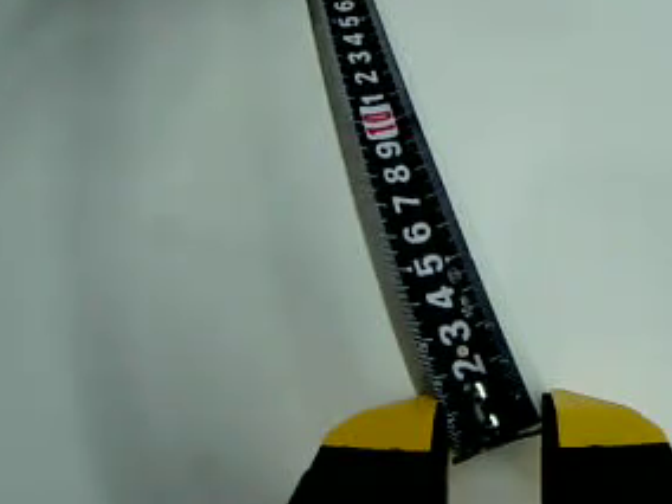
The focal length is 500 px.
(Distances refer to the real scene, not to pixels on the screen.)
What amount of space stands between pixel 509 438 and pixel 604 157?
0.097 m

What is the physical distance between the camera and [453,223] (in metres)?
0.136

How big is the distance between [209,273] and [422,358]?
0.245 feet

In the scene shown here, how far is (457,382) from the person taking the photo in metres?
0.118

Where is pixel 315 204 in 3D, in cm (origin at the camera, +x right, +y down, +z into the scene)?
(-0.7, -1.5, 16.1)

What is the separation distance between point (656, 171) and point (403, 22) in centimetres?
11.3

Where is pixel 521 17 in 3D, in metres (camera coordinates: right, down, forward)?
(0.070, -0.093, 0.172)

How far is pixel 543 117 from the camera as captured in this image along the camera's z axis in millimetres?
155

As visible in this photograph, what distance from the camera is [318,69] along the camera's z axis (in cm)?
18.0

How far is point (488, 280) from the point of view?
14.1 cm

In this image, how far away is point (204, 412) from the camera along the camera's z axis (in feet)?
0.478

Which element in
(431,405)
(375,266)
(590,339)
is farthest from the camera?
(375,266)

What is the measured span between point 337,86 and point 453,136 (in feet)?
0.147

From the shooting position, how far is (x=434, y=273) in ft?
0.430

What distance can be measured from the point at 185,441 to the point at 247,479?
0.022 meters

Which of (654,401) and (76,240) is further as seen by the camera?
(76,240)

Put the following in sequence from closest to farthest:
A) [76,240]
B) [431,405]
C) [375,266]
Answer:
[431,405] < [375,266] < [76,240]

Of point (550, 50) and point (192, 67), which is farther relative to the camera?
point (192, 67)

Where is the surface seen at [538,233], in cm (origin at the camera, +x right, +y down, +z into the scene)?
(6.1, -0.5, 14.2)

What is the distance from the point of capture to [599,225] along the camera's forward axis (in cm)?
13.8

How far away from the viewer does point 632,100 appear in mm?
150

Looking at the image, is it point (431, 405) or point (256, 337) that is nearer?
point (431, 405)

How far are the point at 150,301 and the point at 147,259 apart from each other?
0.015 meters
